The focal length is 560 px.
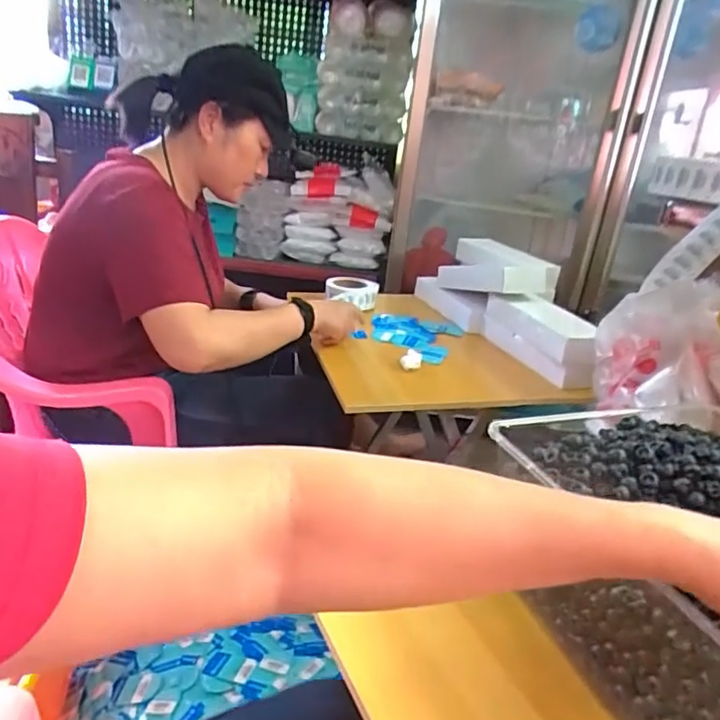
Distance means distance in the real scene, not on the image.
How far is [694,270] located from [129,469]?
2.457 ft

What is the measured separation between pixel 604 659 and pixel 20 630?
391 mm

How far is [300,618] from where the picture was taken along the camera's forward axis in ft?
3.012

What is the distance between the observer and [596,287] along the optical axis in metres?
1.542

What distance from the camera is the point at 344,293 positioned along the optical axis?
1.225 metres

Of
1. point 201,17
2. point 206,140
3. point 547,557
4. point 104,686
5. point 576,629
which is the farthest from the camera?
point 201,17

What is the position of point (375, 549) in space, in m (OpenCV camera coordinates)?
(0.007, 0.091, 0.270)

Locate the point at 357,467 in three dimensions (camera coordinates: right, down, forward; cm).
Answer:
(-0.1, 5.3, 27.5)

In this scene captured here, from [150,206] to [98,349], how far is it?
291mm

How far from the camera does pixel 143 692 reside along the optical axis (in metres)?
0.822

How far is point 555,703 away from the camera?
1.383 ft

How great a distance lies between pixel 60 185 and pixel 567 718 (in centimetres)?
186.6

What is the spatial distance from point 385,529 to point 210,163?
35.03 inches

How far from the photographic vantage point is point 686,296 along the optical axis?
2.208 ft

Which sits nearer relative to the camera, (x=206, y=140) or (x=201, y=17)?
(x=206, y=140)

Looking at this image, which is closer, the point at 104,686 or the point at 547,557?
the point at 547,557

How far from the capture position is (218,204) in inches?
68.86

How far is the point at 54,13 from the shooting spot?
1.863m

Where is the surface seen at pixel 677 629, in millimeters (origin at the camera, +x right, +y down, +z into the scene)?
(203, 172, 358)

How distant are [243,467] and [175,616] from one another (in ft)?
0.224

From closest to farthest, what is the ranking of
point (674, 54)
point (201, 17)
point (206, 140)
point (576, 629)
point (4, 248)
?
point (576, 629)
point (206, 140)
point (4, 248)
point (674, 54)
point (201, 17)

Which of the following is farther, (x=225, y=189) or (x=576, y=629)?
(x=225, y=189)

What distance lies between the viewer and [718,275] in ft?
2.372
